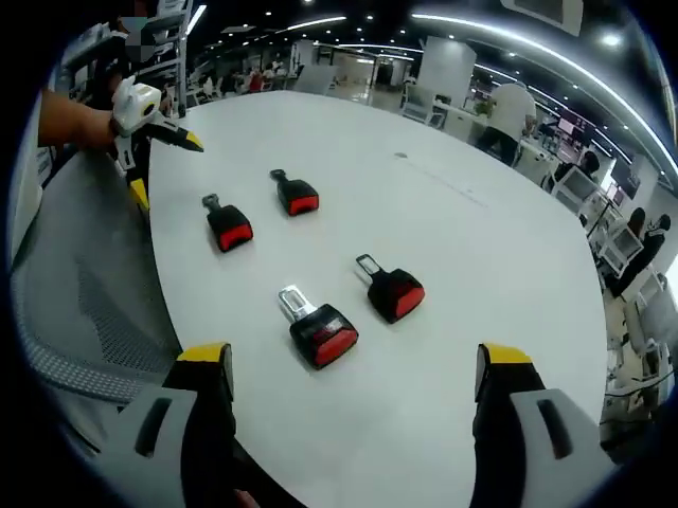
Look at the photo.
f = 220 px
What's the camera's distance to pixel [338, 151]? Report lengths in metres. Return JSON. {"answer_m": 0.524}
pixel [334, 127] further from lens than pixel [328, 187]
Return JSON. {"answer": true}
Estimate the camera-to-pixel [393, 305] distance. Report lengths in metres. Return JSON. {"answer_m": 0.219}
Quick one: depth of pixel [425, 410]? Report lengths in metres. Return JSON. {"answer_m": 0.162}
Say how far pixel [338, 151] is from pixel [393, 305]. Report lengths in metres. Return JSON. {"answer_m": 0.439}
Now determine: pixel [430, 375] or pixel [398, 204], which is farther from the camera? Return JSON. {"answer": "pixel [398, 204]"}
